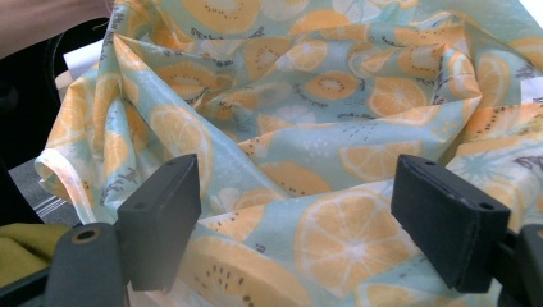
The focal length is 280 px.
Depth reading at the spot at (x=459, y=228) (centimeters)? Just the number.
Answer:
6.8
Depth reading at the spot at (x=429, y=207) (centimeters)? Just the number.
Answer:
7.9
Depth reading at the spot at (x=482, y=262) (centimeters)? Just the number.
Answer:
6.7
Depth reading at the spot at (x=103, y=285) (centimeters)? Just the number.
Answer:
4.7
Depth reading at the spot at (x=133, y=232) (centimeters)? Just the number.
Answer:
6.5
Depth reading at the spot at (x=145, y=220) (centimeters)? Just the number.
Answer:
6.5
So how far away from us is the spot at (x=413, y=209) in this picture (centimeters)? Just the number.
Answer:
8.6
